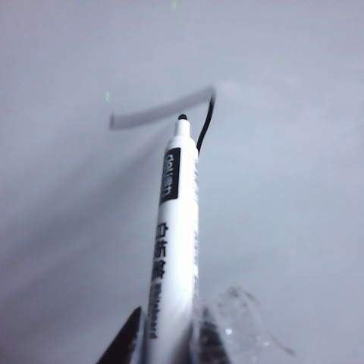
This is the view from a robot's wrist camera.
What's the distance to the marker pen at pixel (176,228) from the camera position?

4.3in.

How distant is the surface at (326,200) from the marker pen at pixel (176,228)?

4.8in.

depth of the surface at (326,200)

7.7in.

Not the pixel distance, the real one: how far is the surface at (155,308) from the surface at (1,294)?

11.1in.

